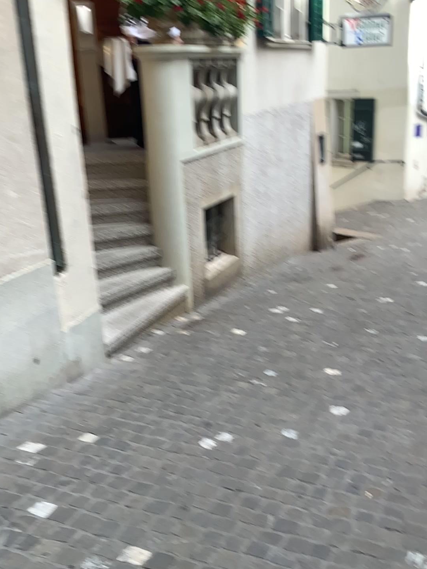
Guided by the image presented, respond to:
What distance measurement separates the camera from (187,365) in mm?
4366

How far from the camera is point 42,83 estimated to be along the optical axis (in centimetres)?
378

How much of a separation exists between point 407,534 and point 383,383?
1.68 meters

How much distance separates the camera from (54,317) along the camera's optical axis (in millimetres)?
4091

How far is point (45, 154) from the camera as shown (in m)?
3.89

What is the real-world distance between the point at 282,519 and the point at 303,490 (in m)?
0.26

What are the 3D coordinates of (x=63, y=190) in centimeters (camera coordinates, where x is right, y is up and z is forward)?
(-97, 60, 405)

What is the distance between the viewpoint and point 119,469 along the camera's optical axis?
2945 mm

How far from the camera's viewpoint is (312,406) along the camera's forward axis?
374 cm

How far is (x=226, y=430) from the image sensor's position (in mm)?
3389

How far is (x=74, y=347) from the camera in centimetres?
439

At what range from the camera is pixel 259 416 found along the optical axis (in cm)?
359

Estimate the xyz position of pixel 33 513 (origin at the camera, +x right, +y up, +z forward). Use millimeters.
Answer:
(-739, -942, 2558)

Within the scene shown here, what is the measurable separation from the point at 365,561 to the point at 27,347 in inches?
91.9

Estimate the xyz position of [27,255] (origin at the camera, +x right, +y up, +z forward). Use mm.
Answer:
(-1117, 173, 3772)

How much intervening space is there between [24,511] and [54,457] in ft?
1.51
